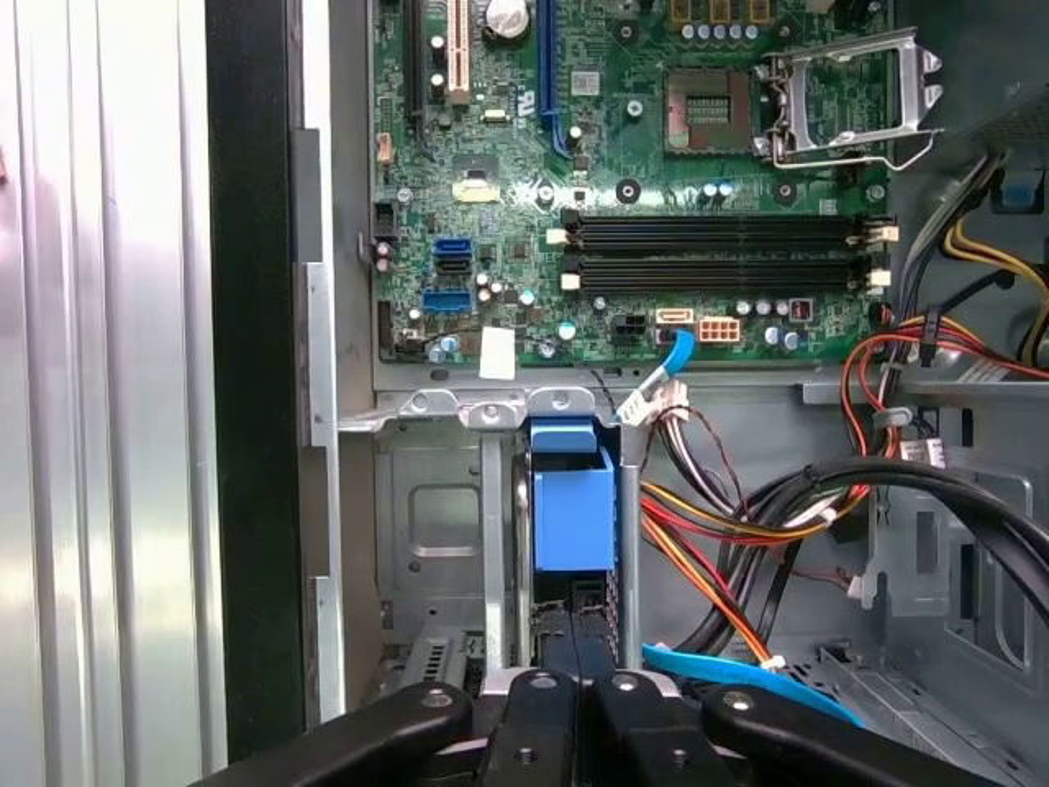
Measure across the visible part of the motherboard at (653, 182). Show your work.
Real size ≈ 24.3 cm
Opposite edges: (376, 182), (887, 182)
Size in pixels = 887 - 376 = 511 px
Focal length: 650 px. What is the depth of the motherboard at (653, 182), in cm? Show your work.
Distance from the camera = focal length · real size / size in pixels = 650 · 24.3 / 511 = 30.9 cm
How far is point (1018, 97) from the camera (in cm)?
23.9
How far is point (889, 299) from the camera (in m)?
0.312
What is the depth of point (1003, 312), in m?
0.320
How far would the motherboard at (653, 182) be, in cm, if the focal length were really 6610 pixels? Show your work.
Distance from the camera = focal length · real size / size in pixels = 6610 · 24.3 / 511 = 314.3 cm
